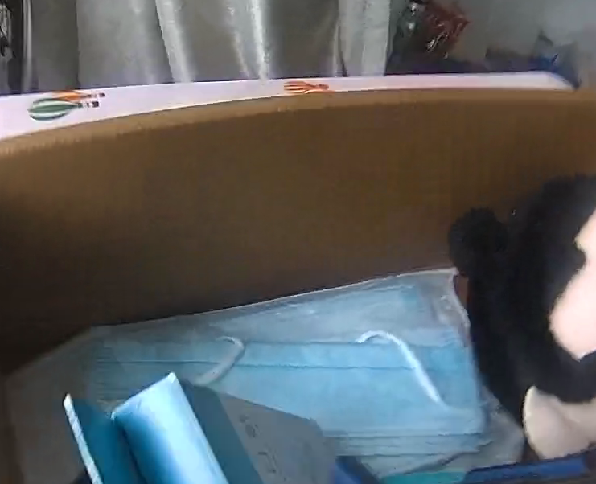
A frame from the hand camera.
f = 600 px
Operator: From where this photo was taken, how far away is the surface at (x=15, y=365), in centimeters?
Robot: 24.2 centimeters.
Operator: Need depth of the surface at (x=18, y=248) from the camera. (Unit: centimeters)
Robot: 21.4 centimeters.
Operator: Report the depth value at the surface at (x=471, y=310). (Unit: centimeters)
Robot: 25.3 centimeters.
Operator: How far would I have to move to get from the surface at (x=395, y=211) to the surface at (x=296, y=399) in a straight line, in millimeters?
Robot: 99 millimeters.
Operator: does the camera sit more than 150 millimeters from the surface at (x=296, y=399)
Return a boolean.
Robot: True
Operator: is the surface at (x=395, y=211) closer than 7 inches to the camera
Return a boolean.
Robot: False
